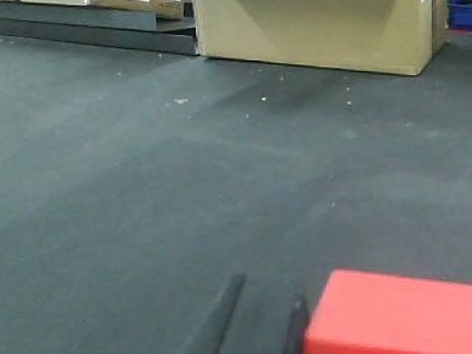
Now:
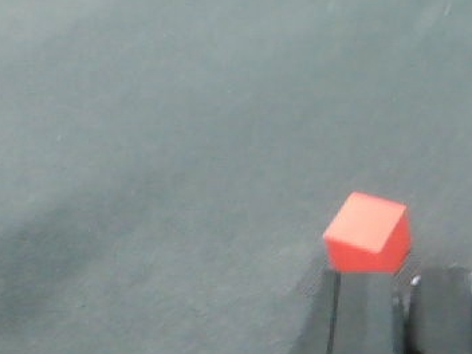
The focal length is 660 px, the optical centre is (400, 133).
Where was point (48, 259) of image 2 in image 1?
out of view
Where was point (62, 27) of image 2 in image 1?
[0, 225]
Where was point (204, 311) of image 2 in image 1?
out of view
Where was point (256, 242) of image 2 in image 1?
out of view
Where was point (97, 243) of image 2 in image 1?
out of view
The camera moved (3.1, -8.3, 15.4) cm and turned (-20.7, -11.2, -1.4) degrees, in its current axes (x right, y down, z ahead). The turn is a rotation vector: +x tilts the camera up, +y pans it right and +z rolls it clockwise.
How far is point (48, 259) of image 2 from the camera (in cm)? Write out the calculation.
Same point in image 1: out of view, so can't triangulate
Depth ≈ 41.2 cm
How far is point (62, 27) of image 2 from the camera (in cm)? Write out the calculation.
Same point in image 1: (0, 225)
Lens distortion: small
Corrected for the turn = (0, 225) rotated by (20.7, 11.2, 1.4) degrees = (156, -22)
Parallax in x = 156 - 62 = 94 px
Pixels from centre = 156 - 400 = -244 px
Depth = (focal length * move right - pixels from centre * move ahead) / parallax = (660 * 3.1 - (-244) * 15.4) / 94 = (2046 - (-3757.6)) / 94 = 5803.6 / 94 = 61.7 cm
